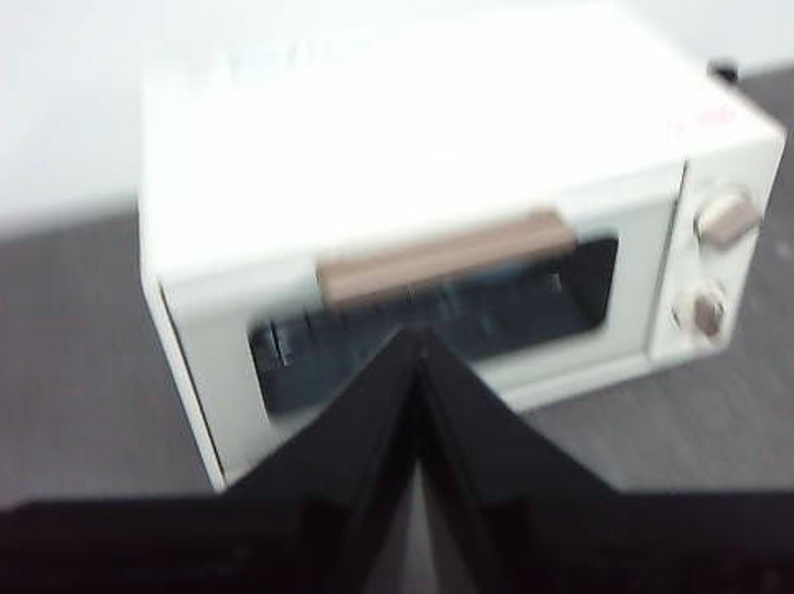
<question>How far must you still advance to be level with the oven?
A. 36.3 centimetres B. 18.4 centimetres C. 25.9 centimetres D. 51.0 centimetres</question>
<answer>C</answer>
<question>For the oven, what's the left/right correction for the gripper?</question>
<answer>1.9 centimetres right</answer>
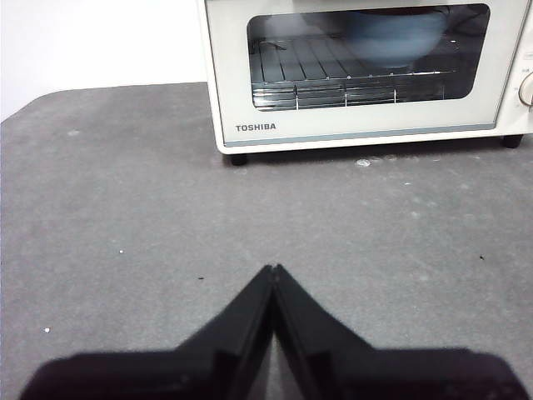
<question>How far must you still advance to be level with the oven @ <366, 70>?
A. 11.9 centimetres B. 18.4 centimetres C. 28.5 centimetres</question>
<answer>C</answer>
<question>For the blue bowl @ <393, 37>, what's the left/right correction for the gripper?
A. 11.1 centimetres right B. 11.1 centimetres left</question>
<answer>A</answer>
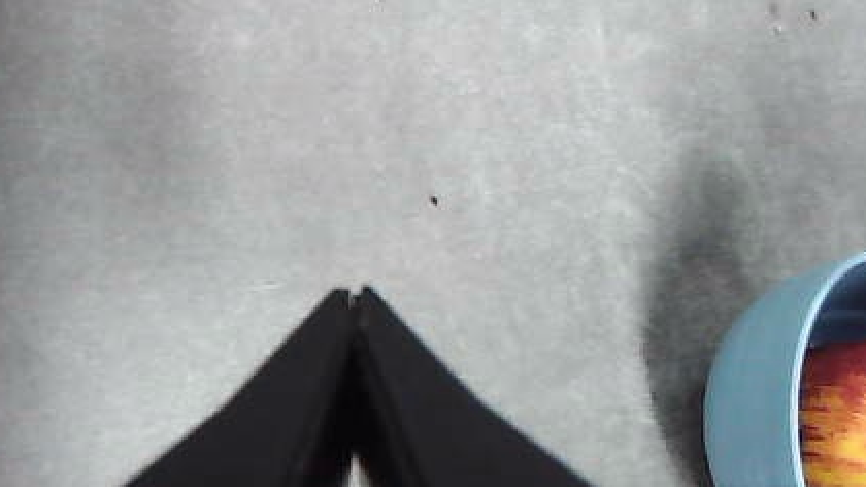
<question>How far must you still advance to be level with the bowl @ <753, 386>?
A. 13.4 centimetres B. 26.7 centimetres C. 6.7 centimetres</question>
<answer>A</answer>
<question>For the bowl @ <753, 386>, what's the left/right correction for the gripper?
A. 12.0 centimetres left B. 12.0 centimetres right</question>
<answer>B</answer>
